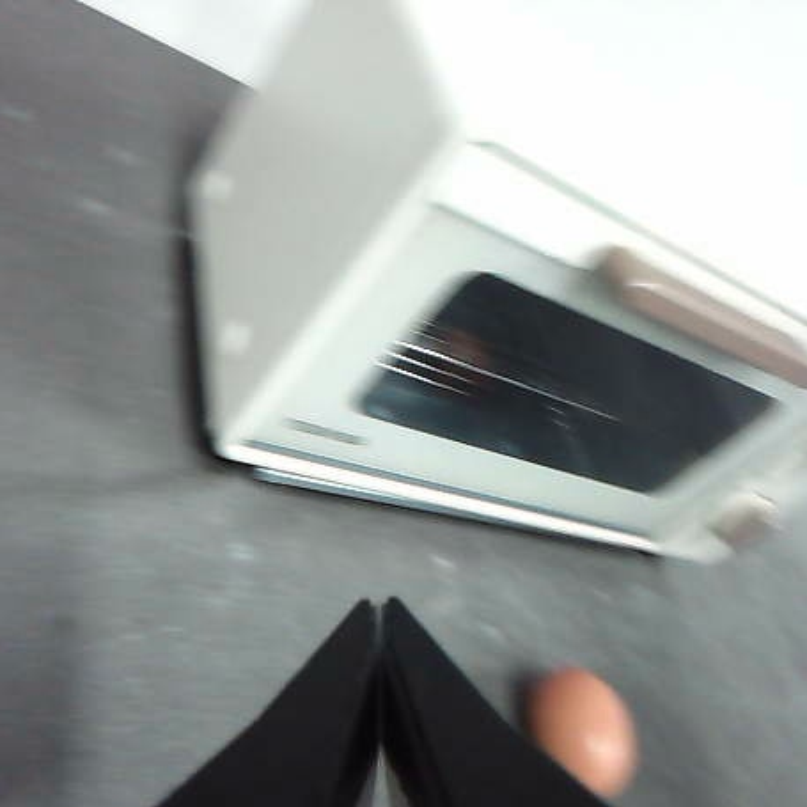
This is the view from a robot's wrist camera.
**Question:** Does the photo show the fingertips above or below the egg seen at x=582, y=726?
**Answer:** above

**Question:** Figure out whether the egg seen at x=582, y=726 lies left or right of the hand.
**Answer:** right

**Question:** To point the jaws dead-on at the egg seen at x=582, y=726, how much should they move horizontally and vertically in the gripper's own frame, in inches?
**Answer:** right 3.6, then down 7.3

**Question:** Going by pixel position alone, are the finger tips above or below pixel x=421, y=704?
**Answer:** above

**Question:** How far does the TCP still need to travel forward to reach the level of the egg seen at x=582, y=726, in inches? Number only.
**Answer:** 7.5

